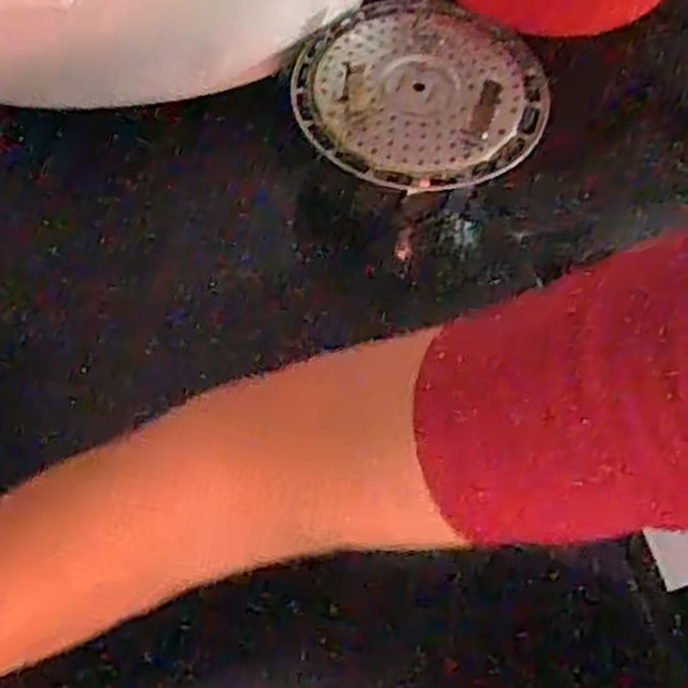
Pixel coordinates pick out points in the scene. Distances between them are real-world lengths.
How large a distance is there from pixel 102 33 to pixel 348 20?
0.146 m

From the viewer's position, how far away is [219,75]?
52.5cm

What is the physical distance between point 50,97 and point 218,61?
103mm

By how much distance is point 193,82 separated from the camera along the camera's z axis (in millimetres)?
524

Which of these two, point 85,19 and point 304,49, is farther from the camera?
point 304,49

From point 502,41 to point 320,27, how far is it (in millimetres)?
107

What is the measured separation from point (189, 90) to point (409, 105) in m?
0.137

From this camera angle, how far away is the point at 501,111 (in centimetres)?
49.3

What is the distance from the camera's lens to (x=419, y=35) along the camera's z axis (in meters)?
0.518

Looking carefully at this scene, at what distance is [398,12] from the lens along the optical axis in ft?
1.741

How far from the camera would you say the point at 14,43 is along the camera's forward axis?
46.4 cm

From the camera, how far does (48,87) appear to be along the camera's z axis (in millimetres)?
504

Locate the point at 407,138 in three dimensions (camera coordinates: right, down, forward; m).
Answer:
(0.034, -0.111, 0.481)

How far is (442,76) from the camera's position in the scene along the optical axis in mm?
499

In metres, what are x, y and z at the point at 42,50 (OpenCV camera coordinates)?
(-0.166, -0.162, 0.471)

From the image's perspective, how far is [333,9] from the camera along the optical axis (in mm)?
511

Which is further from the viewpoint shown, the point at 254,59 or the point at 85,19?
the point at 254,59

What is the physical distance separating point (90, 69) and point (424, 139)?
0.194 meters

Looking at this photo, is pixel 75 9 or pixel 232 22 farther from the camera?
pixel 232 22

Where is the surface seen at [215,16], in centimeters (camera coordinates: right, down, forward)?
(-7.1, -18.2, 48.1)
